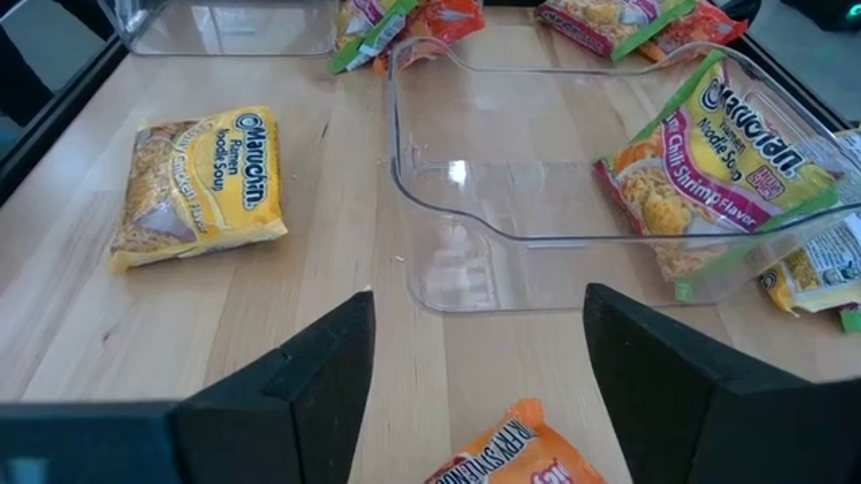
(1) Which way should a wrist camera swing, right or left, to re-center its view from the orange-red noodle packet at (518, 455) to the yellow packet at (202, 209)?
[1] left
[2] right
Solution: 1
(2) Shove the orange-red noodle packet at (518, 455) away from the yellow packet at (202, 209): does it go left or right in this picture?
[1] right
[2] left
Solution: 1
